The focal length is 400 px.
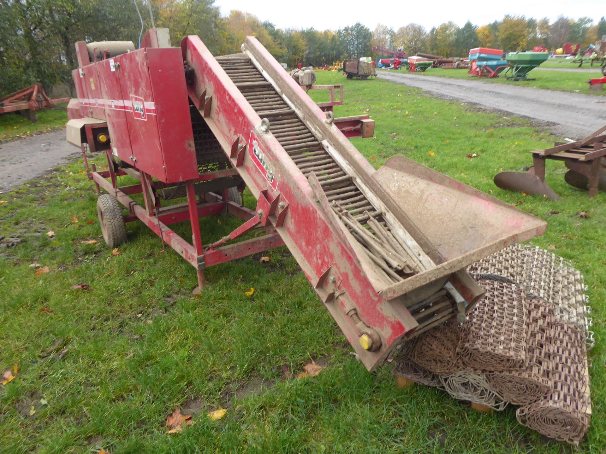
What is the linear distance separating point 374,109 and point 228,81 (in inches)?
507

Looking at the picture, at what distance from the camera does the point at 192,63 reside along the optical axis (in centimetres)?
347

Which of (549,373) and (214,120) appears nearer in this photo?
(549,373)

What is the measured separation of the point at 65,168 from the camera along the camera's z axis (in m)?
9.50

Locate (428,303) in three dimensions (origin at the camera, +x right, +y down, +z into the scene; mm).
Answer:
(751, 461, 2426)

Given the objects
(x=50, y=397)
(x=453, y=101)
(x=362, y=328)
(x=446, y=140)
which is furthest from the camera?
(x=453, y=101)

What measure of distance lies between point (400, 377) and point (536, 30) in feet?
247

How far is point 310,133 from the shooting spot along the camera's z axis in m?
3.34

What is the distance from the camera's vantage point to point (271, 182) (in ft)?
9.14

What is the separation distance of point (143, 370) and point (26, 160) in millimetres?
10084

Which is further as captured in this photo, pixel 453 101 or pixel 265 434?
pixel 453 101

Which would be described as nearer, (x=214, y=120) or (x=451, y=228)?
(x=451, y=228)

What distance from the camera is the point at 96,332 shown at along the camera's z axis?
355cm

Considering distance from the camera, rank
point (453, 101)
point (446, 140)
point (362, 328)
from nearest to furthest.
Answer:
point (362, 328) → point (446, 140) → point (453, 101)

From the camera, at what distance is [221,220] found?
5770 mm

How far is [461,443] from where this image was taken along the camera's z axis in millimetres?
2326

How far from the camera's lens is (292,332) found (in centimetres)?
341

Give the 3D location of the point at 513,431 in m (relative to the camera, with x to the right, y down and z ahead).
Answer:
(1.24, 1.21, 2.38)

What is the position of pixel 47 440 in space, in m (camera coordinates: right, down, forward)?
(-1.58, 1.32, 2.50)

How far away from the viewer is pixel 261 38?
5766 centimetres

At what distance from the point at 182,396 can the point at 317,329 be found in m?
1.18

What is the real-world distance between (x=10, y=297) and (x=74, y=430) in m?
2.18

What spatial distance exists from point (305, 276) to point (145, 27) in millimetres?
27352
